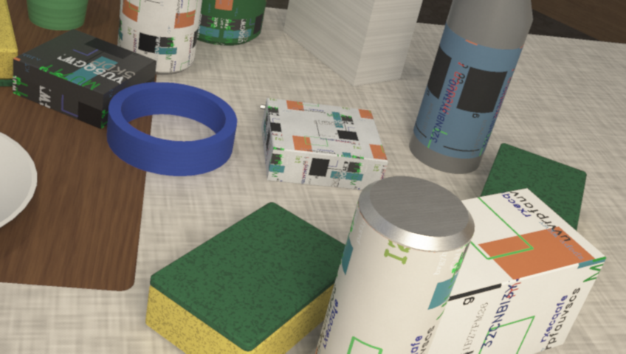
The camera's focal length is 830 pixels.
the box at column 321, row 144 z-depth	60.0cm
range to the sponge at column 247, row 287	44.5cm
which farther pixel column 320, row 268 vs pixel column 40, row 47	Pixel column 40, row 47
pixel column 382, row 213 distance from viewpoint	35.3cm
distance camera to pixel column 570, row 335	52.1cm
